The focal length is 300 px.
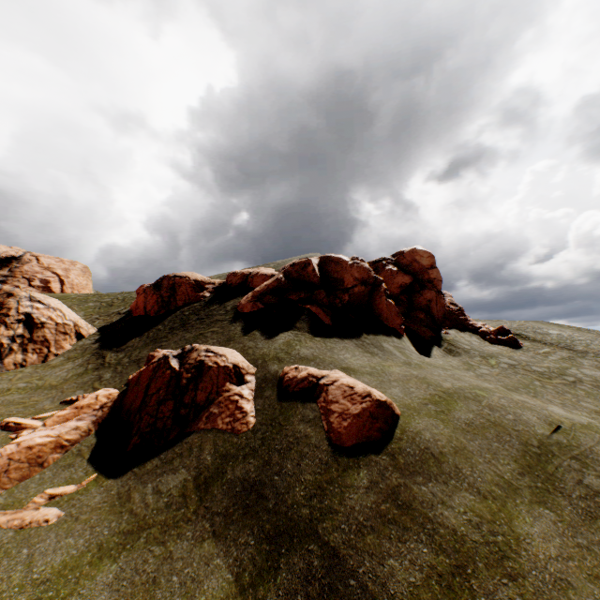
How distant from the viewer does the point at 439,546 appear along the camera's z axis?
7.17 meters

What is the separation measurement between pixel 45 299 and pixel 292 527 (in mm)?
23101

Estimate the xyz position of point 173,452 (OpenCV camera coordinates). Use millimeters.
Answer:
(-4541, 5487, 10805)

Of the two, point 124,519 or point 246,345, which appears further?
point 246,345

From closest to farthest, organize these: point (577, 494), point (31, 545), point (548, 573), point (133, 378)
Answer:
point (548, 573) < point (31, 545) < point (577, 494) < point (133, 378)

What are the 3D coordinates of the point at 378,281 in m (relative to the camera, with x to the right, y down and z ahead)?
(5.66, -1.32, 21.67)

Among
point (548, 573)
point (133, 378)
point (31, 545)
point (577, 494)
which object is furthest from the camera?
point (133, 378)

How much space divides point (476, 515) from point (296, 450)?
5198 mm

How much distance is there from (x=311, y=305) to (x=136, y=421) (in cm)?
1110

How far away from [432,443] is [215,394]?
837 centimetres

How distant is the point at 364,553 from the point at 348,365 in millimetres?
7995

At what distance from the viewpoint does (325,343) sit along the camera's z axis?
16.1 m

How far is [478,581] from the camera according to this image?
259 inches

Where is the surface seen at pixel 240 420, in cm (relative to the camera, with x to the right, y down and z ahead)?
(-226, 458, 1140)

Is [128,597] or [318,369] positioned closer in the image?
[128,597]

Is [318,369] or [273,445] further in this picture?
[318,369]

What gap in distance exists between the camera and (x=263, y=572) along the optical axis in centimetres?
711

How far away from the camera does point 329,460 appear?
933cm

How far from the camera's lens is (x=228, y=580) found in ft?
23.4

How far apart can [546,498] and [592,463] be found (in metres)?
3.02

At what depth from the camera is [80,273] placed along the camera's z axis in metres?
51.2

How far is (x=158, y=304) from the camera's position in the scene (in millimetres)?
24266

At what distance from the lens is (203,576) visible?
23.8ft
